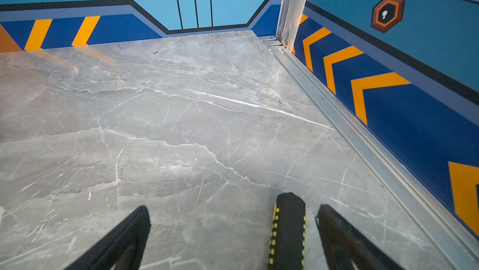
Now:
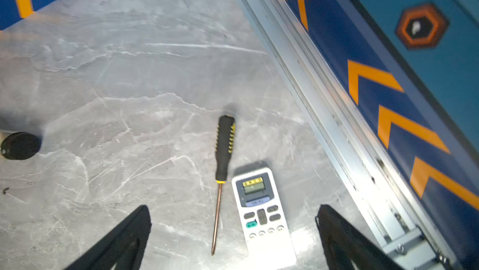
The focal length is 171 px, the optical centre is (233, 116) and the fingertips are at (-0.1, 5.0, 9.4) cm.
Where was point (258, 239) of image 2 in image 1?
out of view
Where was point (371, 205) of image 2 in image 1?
out of view
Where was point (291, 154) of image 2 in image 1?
out of view
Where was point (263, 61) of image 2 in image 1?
[330, 137]
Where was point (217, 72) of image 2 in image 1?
[269, 135]
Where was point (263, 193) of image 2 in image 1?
out of view
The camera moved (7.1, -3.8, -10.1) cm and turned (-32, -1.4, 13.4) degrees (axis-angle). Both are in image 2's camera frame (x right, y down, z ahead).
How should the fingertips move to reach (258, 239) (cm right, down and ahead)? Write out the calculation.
In image 1: out of view, so can't triangulate
Depth by eye ~ 23.6 cm
Right of the camera ~ 3.5 cm
Down from the camera ~ 16.0 cm
From the fingertips = (right, down, depth) - fingertips = (3.5, 16.0, 23.6) - (-0.1, 5.0, 9.4) = (3.6, 11.0, 14.2) cm
Is that point where the fingertips would close? no
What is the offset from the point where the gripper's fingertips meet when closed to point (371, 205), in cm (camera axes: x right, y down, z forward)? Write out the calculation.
In image 1: out of view, so can't triangulate
Depth by eye ~ 24.8 cm
Right of the camera ~ 20.1 cm
Down from the camera ~ 12.1 cm
From the fingertips = (right, down, depth) - fingertips = (20.1, 12.1, 24.8) - (-0.1, 5.0, 9.4) = (20.2, 7.1, 15.4) cm
Is that point where the fingertips would close? no
